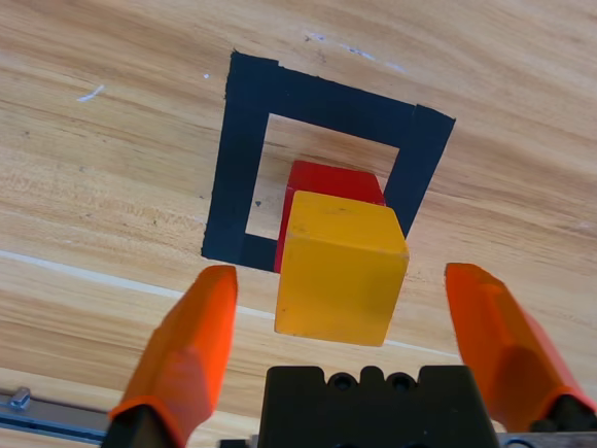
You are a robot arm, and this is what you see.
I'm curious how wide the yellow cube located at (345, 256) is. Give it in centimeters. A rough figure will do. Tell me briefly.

Measured across, the yellow cube located at (345, 256) comes to 4cm.

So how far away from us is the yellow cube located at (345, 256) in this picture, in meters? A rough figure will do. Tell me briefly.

From the lens, the yellow cube located at (345, 256) is about 0.13m away.

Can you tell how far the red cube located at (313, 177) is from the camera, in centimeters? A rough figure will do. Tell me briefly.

The red cube located at (313, 177) sits 18cm from the camera.

